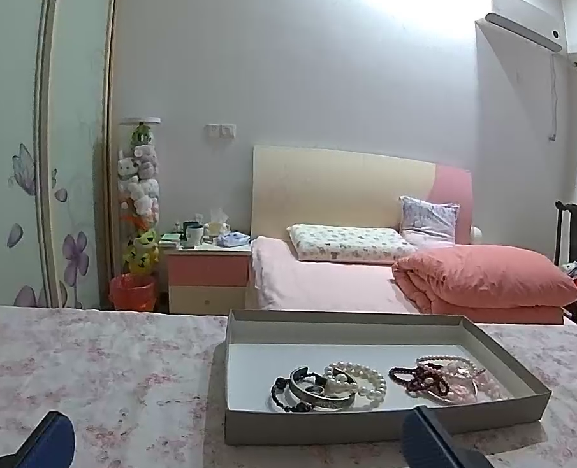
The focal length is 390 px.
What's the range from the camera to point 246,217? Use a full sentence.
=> Point 246,217 is at a depth of 237.5 centimeters.
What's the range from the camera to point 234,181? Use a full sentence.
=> Point 234,181 is at a depth of 233.1 centimeters.
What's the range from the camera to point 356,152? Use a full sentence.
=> Point 356,152 is at a depth of 236.3 centimeters.
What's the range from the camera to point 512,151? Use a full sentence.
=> Point 512,151 is at a depth of 257.1 centimeters.
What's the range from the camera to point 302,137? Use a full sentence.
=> Point 302,137 is at a depth of 234.9 centimeters.
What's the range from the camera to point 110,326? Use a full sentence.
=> Point 110,326 is at a depth of 45.7 centimeters.
